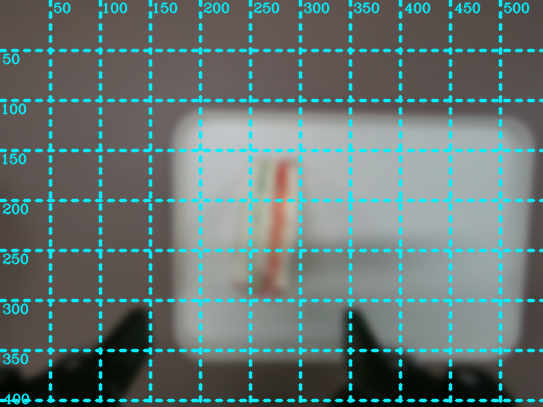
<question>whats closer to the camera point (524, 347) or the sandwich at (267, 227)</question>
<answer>sandwich at (267, 227)</answer>
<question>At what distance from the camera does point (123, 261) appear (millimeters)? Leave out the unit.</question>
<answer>356</answer>
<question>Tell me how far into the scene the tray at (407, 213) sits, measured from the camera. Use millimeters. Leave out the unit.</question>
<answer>357</answer>
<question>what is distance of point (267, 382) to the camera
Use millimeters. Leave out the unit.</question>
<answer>369</answer>
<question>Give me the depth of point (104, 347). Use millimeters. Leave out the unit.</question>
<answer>115</answer>
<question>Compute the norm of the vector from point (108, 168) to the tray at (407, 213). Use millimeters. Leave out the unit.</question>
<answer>325</answer>
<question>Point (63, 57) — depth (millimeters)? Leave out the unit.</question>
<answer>339</answer>
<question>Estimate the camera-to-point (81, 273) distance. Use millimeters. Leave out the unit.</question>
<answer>357</answer>
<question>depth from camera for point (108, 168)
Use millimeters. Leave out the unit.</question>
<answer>349</answer>
